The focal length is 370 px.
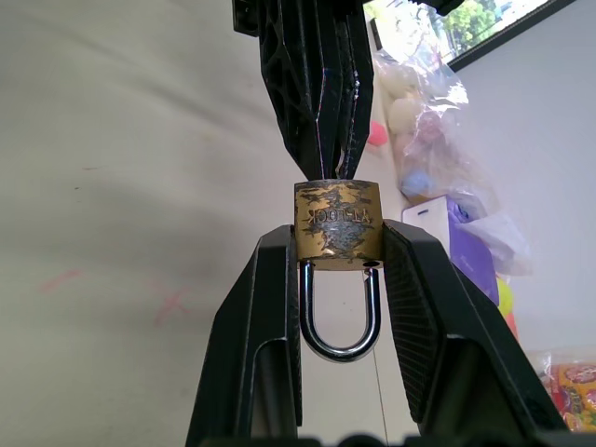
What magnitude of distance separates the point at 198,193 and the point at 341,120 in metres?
0.156

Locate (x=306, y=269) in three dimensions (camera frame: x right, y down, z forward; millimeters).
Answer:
(4, 12, 96)

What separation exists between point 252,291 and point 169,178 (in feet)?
0.593

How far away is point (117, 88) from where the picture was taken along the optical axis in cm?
22.8

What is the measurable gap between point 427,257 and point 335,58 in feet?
0.223

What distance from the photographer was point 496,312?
0.064 m

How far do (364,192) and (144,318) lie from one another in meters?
0.142

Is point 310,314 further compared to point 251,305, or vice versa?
point 310,314

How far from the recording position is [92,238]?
0.601 feet

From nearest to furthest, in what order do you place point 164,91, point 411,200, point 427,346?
1. point 427,346
2. point 164,91
3. point 411,200

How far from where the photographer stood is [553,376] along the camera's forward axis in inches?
15.61

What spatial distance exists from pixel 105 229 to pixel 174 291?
49 mm

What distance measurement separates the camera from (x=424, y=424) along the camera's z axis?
6.9 cm

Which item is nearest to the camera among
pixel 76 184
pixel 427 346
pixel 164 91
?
pixel 427 346

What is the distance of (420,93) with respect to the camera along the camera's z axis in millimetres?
531

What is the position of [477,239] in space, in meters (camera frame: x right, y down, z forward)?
(0.216, 0.020, 0.430)

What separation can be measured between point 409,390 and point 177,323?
0.153 metres

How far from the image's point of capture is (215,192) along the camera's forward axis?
10.04 inches

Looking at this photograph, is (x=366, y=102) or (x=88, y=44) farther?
(x=88, y=44)

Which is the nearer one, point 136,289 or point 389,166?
point 136,289

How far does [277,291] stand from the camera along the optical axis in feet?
0.225

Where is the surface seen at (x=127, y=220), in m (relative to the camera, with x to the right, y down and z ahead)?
(-0.091, -0.002, 0.200)

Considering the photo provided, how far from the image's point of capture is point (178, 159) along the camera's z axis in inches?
9.55
